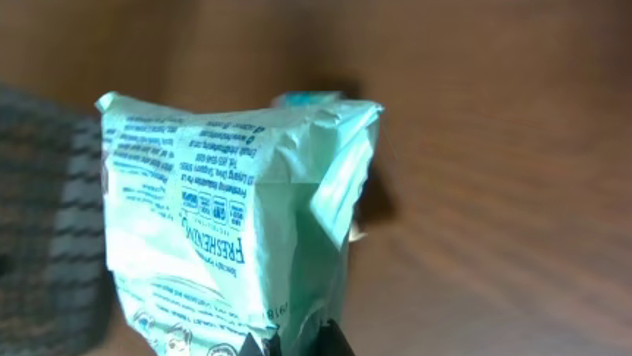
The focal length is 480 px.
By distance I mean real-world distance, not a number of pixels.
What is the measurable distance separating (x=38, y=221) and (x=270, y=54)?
346mm

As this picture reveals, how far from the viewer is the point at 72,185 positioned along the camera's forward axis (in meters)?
0.57

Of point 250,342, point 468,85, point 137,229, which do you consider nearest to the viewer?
point 250,342

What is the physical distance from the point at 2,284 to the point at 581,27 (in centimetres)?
62.1

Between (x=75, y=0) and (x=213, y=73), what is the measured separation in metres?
0.47

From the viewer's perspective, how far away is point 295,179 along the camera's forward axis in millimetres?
83

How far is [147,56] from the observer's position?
708 millimetres

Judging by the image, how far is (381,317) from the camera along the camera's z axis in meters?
0.34

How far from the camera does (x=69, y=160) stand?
1.837 feet

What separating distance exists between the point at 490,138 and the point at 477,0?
0.10m

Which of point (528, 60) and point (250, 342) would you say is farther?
point (528, 60)

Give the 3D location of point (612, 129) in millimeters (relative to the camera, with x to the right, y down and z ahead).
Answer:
(151, -25, 254)

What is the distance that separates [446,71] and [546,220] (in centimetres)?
11.9

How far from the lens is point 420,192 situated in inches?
12.94

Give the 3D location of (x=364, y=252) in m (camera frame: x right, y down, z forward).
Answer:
(0.035, 0.056, 0.355)

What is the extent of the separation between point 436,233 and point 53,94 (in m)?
0.80

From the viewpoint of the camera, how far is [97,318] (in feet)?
2.09

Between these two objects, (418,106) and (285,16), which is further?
(285,16)

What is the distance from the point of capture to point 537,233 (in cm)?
27.1

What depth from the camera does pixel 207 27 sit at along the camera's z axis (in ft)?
1.91

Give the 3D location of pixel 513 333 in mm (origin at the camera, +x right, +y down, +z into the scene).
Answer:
(110, 87, 271)

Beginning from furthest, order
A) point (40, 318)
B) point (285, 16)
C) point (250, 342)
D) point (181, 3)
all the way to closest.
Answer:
point (181, 3) → point (40, 318) → point (285, 16) → point (250, 342)

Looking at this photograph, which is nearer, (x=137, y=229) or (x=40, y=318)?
(x=137, y=229)
